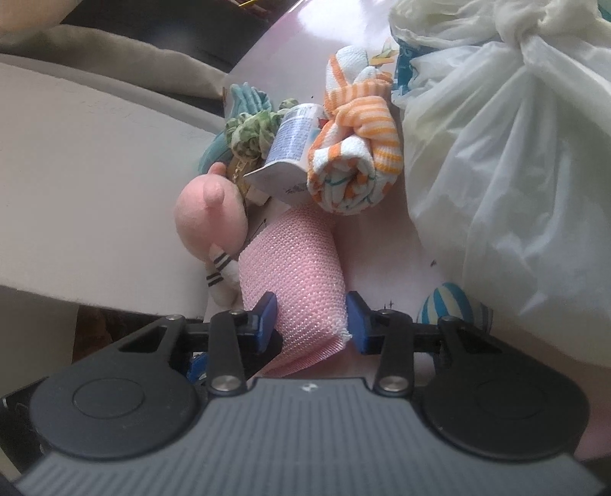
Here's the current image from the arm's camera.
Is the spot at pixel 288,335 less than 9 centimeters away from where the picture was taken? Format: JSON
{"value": false}
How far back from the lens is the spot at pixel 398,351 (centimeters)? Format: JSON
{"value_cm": 7.3}
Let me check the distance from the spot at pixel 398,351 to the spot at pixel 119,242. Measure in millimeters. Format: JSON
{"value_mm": 400}
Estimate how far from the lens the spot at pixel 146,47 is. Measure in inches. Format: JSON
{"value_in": 13.5}
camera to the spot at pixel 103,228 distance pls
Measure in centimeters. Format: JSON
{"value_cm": 32.2}
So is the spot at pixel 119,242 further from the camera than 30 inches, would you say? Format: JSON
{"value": false}
